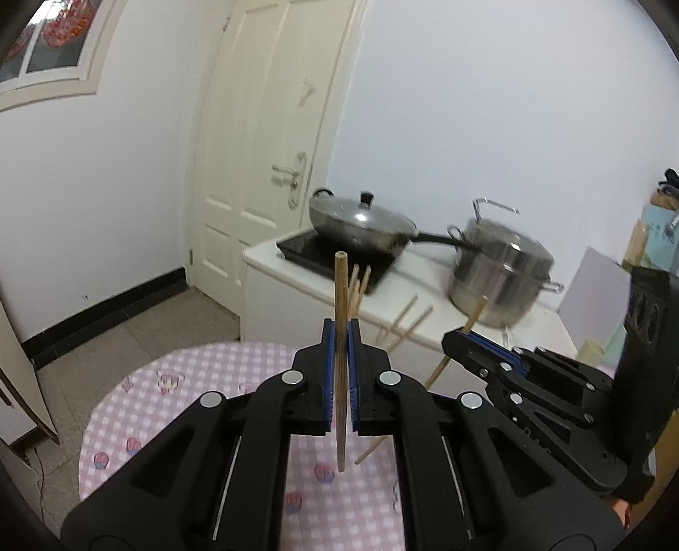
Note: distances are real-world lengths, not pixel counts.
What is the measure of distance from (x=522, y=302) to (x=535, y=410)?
1.891 feet

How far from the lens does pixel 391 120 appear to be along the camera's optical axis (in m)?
0.806

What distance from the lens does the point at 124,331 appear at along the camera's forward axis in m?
1.094

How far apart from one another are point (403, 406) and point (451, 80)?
3.254 ft

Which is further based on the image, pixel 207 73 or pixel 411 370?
pixel 207 73

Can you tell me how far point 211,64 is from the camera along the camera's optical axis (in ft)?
3.271

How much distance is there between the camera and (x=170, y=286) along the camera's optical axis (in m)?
1.541

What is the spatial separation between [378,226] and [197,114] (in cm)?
129.8

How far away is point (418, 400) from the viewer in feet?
0.221

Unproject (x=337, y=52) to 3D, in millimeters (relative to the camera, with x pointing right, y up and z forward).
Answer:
(-9, 877, 767)

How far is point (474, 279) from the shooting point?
58.3 centimetres

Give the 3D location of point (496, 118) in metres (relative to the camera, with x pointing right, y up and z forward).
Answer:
(0.526, 0.519, 0.650)

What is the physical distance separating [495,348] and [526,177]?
2.772 feet

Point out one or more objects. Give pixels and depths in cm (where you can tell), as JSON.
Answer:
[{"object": "steel pot", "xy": [500, 271], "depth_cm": 52.4}, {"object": "pink checked cloth", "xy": [203, 373], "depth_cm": 38.0}, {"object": "white counter", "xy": [428, 325], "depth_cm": 54.7}, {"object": "wooden chopstick", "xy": [341, 296]}, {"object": "lidded pan", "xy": [361, 222]}, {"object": "cream door", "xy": [272, 126], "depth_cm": 100.4}]

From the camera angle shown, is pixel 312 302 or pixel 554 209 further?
pixel 554 209

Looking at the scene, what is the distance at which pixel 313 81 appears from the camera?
0.857 meters

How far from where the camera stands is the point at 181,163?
1.271 meters

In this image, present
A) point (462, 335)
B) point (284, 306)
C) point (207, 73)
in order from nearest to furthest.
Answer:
point (462, 335) < point (284, 306) < point (207, 73)
